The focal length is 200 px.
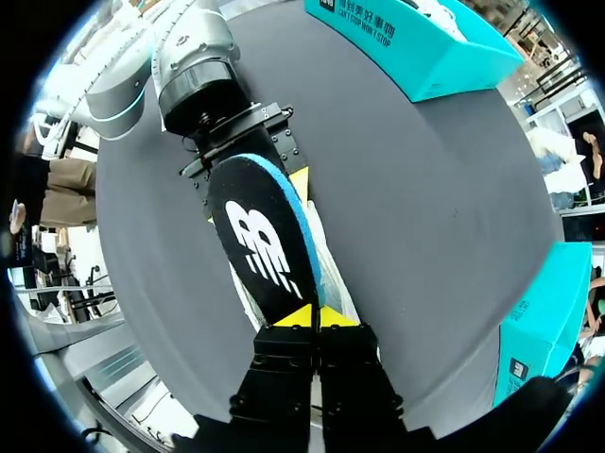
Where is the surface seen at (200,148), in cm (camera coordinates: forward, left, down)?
(16.6, 12.0, -8.6)

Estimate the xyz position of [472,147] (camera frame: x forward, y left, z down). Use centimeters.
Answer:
(22.2, -24.6, -13.4)

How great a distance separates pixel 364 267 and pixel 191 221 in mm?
232

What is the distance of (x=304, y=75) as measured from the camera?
0.229m

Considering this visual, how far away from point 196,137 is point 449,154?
317 millimetres

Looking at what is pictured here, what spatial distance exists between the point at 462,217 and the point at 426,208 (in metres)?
0.064

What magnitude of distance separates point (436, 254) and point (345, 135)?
0.191 meters

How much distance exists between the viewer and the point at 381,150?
226mm

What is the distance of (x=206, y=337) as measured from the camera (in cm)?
22.6

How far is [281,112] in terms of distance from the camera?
0.520ft

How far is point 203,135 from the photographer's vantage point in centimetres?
15.5

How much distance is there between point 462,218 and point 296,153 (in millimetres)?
232

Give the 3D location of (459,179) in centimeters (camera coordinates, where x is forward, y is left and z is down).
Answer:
(22.2, -20.3, -7.5)

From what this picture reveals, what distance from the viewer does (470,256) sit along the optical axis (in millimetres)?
220

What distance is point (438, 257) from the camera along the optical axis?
8.72 inches

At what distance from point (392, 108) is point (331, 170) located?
0.447ft

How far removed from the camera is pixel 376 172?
22.5 centimetres

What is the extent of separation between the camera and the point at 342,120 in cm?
22.7
